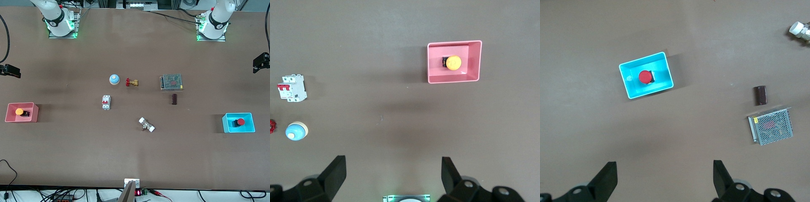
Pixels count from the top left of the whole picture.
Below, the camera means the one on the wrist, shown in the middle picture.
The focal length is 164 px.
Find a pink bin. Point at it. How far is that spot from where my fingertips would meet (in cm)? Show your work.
Where the fingertips would meet: at (395, 160), depth ≈ 16.4 cm
Pink bin: at (453, 78), depth ≈ 48.2 cm
Forward = object depth − fingertip depth = 48.2 − 16.4 = 31.8 cm
Right of the fingertips ≈ 15.2 cm
Down from the fingertips ≈ -12.8 cm
Distance = √(forward² + right² + down²) = √(31.8² + 15.2² + (-12.8)²) = 37.5 cm
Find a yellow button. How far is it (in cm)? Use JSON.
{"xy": [453, 62], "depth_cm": 42.6}
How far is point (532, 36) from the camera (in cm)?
48.7
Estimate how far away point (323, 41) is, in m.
0.477
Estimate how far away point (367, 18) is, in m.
0.462
